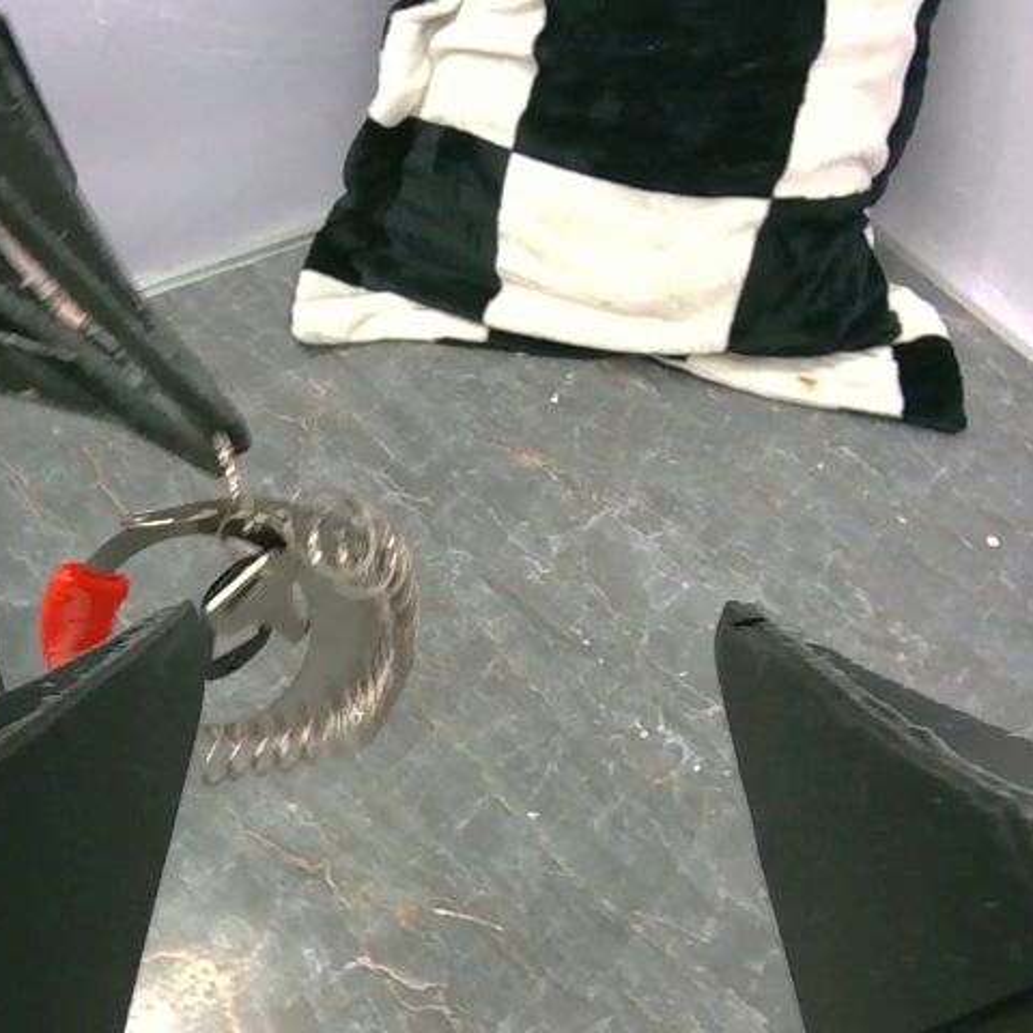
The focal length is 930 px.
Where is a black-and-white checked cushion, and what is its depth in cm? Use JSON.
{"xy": [623, 156], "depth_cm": 54.6}
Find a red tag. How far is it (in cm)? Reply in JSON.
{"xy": [82, 597], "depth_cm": 20.8}
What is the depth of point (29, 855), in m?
0.091
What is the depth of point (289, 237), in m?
0.723
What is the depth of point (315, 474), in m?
0.585
